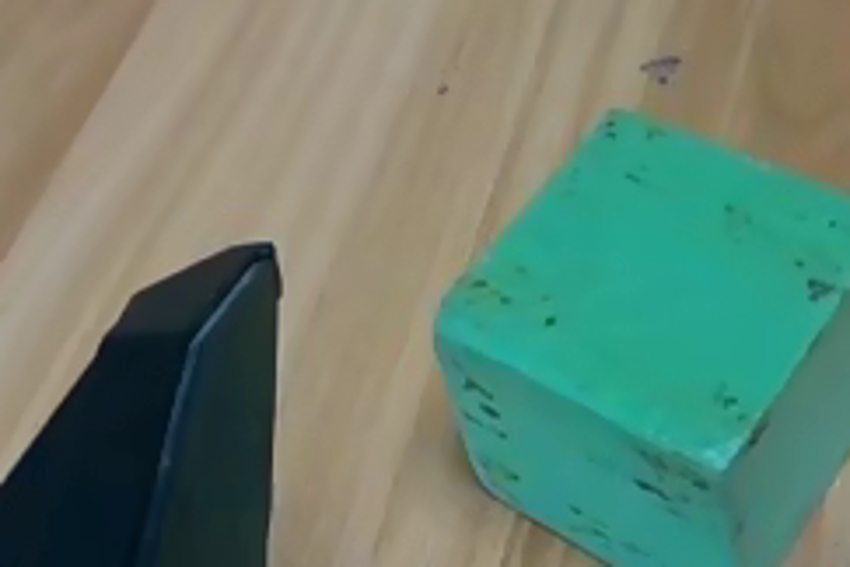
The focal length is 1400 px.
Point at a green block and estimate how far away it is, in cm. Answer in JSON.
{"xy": [662, 344], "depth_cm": 16.2}
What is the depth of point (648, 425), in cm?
15.5
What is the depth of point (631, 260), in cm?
17.2
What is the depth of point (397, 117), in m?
0.248
